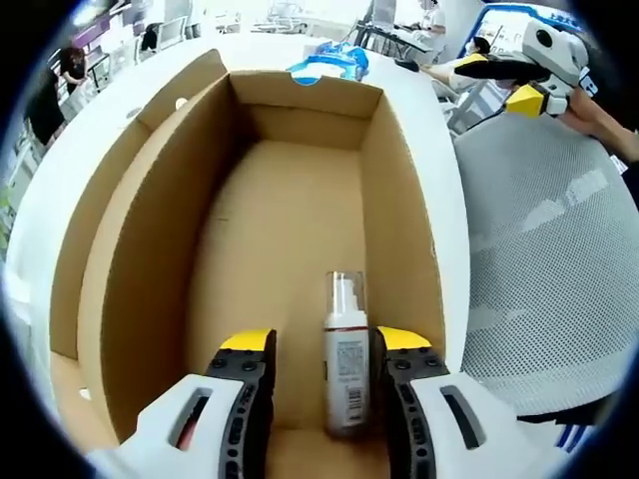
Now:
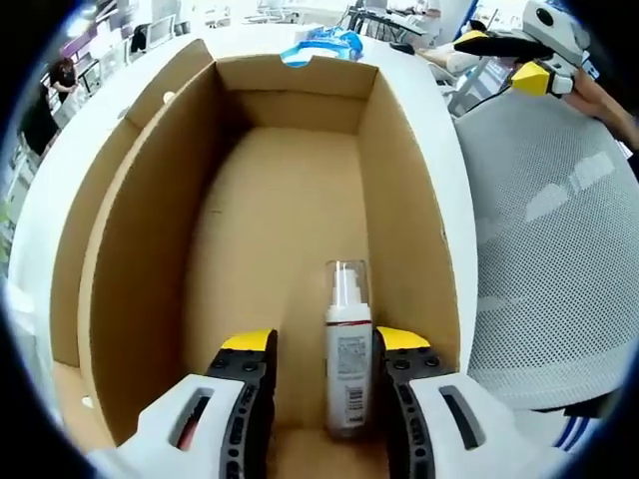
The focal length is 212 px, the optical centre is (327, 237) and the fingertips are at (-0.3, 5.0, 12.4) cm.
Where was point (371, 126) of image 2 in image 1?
[374, 145]
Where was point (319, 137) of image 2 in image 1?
[323, 152]
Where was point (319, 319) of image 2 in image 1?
[318, 324]
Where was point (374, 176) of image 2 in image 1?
[372, 194]
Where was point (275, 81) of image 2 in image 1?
[285, 97]
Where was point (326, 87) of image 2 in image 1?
[333, 106]
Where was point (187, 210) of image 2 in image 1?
[195, 216]
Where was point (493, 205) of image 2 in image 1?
[488, 220]
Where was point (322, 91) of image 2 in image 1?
[329, 109]
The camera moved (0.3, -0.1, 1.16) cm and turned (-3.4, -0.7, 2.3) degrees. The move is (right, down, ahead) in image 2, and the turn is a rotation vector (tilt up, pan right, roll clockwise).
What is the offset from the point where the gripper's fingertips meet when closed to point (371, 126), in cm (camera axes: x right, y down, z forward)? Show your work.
Same point in image 1: (374, 145)
Lens distortion: too large to triangulate
Estimated depth ≈ 16.6 cm
Right of the camera ≈ 4.0 cm
Down from the camera ≈ -9.9 cm
From the fingertips = (right, down, depth) - fingertips = (4.0, -9.9, 16.6) - (-0.3, 5.0, 12.4) = (4.3, -14.9, 4.2) cm
Between the fingers? no
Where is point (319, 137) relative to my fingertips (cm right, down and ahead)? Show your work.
Same point in image 1: (323, 152)
Lens distortion: small
With the camera's turn undone = (323, 152) rotated by (3.4, 0.7, -2.3) degrees = (322, 137)
Parallax in x = 322 - 319 = 3 px, too small to triangulate
Estimated depth ≈ 20.9 cm
Right of the camera ≈ -0.9 cm
Down from the camera ≈ -10.8 cm
From the fingertips = (right, down, depth) - fingertips = (-0.9, -10.8, 20.9) - (-0.3, 5.0, 12.4) = (-0.6, -15.8, 8.5) cm
Between the fingers? no
